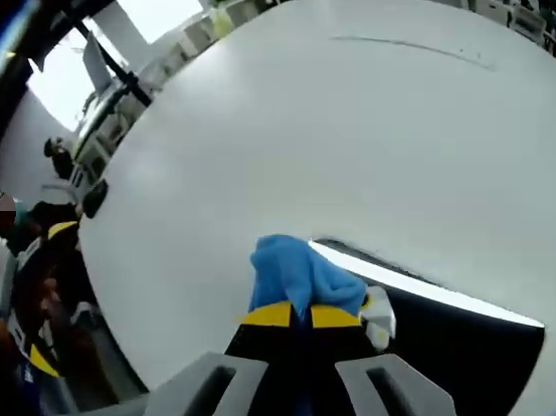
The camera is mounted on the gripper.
- How far back is pixel 362,321 relative to pixel 221,357, as seen by the camera, in cm? Reply in plain English.
- 4.6 centimetres more distance.
- What's the distance from my viewpoint to pixel 346,286, in cm? Reply in plain English.
- It's roughly 10.8 centimetres from the lens.
- How far off is pixel 147,297 from pixel 409,263, in cm? Reply in plain English.
- Straight line: 24.9 centimetres.
